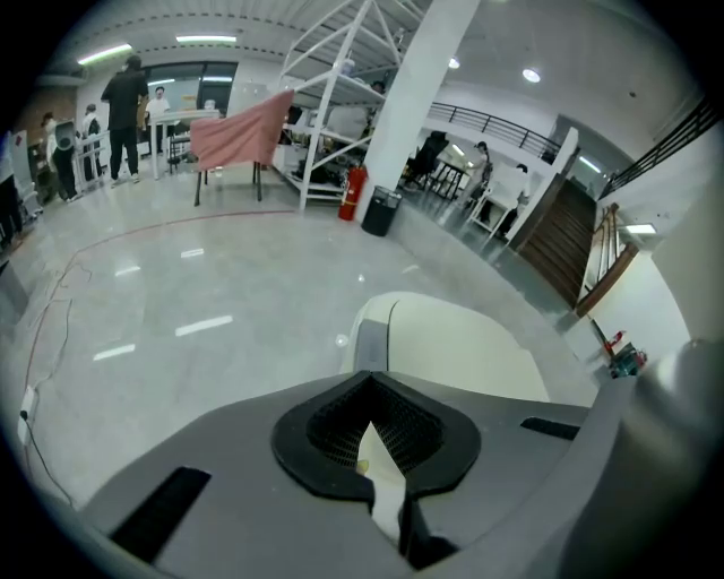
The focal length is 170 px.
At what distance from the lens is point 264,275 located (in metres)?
0.651

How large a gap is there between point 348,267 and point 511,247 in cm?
245.8

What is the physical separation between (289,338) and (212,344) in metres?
0.241

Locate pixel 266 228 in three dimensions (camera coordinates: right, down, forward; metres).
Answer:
(-0.589, -0.356, 0.888)

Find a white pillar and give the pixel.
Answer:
(413, 103)

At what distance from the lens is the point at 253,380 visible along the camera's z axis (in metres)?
0.383

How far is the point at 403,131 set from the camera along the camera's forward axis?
3.094ft

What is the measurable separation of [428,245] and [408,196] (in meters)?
0.716

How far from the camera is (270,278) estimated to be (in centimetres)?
65.3

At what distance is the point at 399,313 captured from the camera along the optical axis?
17.7 cm

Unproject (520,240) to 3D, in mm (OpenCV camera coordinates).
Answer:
(2156, -694, 1876)

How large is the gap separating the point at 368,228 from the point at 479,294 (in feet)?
2.940

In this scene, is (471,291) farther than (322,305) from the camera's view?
Yes

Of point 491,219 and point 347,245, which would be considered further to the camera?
point 491,219

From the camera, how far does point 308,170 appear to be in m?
1.025

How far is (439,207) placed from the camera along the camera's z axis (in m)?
1.720

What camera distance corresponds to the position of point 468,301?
1.007 metres

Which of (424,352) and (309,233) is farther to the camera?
(309,233)
